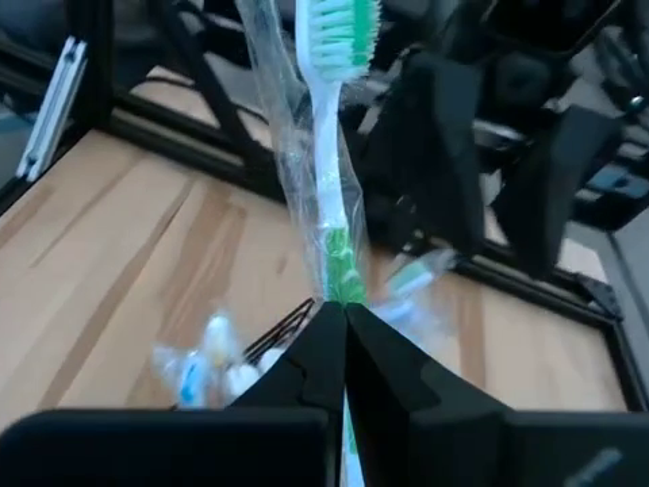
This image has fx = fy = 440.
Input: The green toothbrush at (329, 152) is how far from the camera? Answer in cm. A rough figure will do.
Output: The camera is 10 cm from the green toothbrush at (329, 152).
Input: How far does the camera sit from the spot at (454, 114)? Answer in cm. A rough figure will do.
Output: About 17 cm from the camera.
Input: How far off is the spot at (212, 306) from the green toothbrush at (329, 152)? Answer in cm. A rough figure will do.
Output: I get 35 cm.
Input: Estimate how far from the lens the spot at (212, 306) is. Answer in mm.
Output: Maybe 425 mm.
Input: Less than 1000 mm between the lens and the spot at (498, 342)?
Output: Yes.
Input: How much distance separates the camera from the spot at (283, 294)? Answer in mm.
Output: Its depth is about 466 mm.
